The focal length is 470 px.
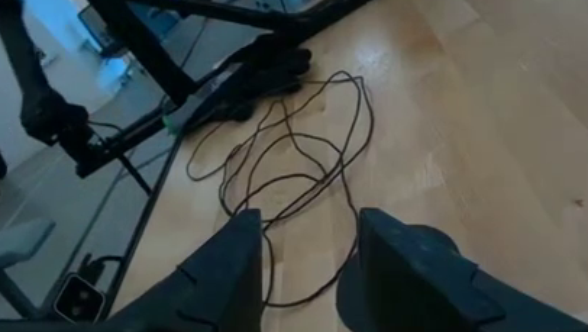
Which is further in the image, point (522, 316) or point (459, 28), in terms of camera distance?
point (459, 28)

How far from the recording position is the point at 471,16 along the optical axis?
468 millimetres

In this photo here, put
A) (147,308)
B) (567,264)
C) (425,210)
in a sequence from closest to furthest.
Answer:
(147,308), (567,264), (425,210)

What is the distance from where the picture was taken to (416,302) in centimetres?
7.6

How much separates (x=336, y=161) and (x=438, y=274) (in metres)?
0.340

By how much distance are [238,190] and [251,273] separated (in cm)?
40.0

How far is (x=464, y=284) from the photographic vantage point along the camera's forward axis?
7.1 cm

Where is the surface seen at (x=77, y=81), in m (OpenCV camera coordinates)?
(-1.985, -0.768, 4.171)

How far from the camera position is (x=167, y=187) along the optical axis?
1.955 feet

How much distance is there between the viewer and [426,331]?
73 millimetres

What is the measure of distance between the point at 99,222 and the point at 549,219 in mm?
2905

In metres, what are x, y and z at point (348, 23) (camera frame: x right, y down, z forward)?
(0.074, -0.196, 0.651)

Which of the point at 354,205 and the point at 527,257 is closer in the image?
the point at 527,257

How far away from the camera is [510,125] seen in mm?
325

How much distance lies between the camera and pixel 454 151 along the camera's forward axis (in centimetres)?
33.8

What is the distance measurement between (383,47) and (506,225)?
0.311 metres

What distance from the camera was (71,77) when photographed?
13.607ft

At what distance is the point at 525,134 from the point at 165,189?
1.384 ft

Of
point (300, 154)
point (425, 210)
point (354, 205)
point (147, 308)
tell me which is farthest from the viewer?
point (300, 154)

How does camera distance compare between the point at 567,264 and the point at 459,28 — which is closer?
the point at 567,264

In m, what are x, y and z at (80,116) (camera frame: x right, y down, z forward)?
(-0.393, -0.090, 0.839)

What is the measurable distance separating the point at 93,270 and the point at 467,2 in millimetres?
474

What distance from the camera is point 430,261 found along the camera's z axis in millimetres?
79
